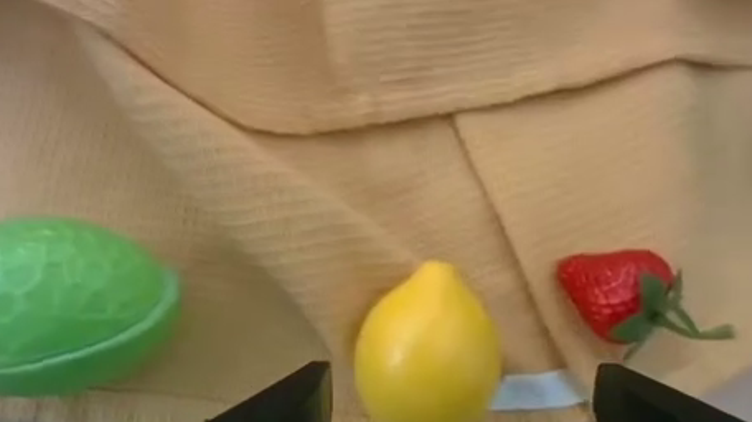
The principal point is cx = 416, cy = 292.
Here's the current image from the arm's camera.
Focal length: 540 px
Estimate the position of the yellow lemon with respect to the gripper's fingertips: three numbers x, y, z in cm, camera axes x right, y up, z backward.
-0.7, 0.0, -3.9
